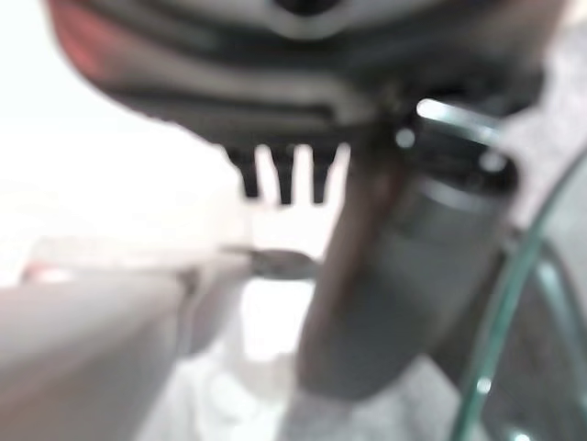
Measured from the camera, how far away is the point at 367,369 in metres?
0.078

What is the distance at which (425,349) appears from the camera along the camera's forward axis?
6.8 cm

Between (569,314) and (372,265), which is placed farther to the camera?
(569,314)

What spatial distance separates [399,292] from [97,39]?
2.75 inches

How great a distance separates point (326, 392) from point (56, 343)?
0.275ft

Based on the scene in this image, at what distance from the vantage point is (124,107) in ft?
0.177

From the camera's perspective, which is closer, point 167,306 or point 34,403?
point 34,403

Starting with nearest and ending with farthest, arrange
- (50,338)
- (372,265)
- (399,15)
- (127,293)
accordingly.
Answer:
1. (399,15)
2. (372,265)
3. (50,338)
4. (127,293)

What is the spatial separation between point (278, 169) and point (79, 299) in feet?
0.377

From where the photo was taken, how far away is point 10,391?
0.213 feet

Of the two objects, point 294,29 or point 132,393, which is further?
point 132,393

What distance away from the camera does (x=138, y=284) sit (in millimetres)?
149

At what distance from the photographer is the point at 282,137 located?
64mm

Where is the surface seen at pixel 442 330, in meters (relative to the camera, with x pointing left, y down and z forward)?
(-0.032, 0.023, 0.066)

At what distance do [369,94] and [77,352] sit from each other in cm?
11.1

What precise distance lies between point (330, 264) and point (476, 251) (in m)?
0.033

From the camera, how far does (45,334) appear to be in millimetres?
82

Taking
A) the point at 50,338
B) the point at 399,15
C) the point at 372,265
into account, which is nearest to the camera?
the point at 399,15

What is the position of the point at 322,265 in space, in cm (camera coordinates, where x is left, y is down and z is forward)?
(-0.4, 0.9, 7.7)

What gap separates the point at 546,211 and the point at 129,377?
223mm

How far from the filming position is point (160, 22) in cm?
3.8

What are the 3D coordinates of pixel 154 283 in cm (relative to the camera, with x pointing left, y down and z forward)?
(8.8, 3.0, 16.1)

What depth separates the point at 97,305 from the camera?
11.1 centimetres
